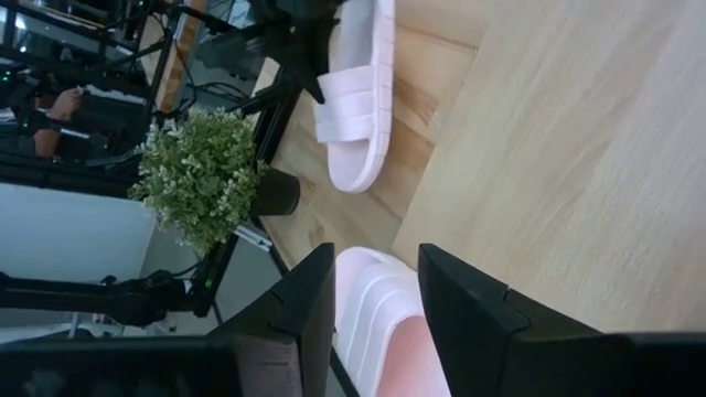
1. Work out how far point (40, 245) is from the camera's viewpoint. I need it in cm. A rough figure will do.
311 centimetres
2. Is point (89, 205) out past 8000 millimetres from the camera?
no
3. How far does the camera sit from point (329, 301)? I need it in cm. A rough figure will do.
9 centimetres
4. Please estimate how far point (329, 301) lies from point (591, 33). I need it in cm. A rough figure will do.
26 centimetres
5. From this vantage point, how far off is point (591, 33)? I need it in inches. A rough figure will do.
9 inches
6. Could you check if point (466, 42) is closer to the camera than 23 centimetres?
no
